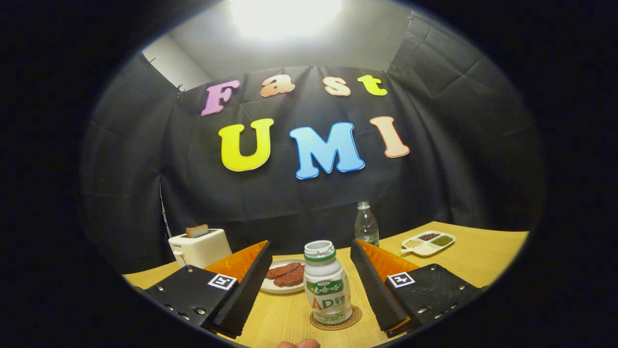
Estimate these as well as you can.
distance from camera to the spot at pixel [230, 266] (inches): 3.3
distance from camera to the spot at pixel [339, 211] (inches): 27.0
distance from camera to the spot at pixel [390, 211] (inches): 27.5
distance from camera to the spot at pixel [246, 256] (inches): 4.1
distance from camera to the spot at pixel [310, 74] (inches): 33.8
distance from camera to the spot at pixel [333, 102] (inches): 32.0
